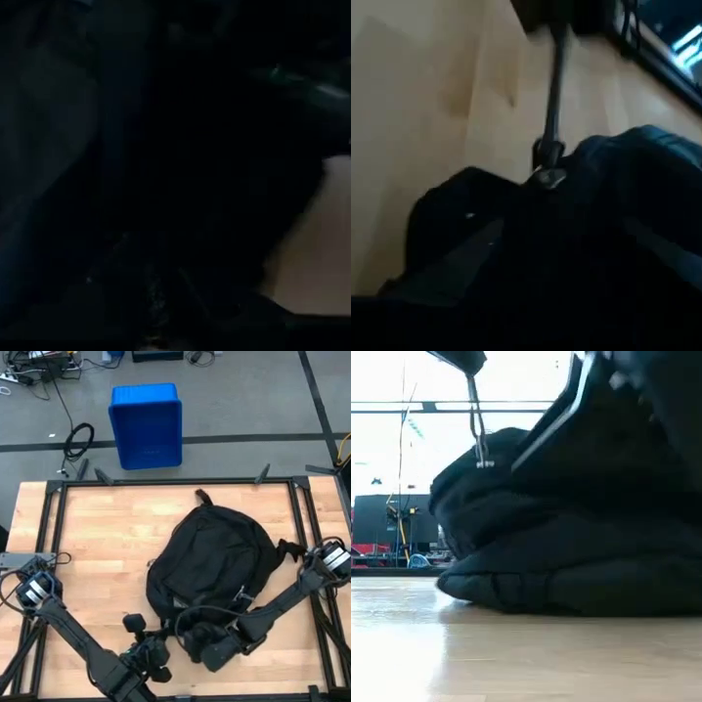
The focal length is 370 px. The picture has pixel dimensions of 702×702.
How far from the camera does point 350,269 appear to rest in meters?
0.228

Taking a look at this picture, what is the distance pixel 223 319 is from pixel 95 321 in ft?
0.066

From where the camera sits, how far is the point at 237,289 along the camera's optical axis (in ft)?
0.237

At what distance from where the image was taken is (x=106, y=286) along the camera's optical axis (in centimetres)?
6.9

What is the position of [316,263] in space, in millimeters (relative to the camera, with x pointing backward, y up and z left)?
(-236, -53, -82)

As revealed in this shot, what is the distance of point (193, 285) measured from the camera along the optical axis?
0.072 metres

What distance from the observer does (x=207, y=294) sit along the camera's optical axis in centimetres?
6.8

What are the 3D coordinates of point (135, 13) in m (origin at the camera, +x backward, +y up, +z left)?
(-0.129, 0.057, 0.015)

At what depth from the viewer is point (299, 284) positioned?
232 millimetres

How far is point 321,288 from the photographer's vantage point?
22.8cm

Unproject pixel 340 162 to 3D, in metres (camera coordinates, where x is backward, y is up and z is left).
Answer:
(-0.265, 0.008, -0.106)

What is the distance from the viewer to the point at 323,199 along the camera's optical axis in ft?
0.838

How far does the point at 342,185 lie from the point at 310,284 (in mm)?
68

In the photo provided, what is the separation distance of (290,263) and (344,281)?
0.030 m

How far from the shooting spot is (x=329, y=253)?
0.777 ft
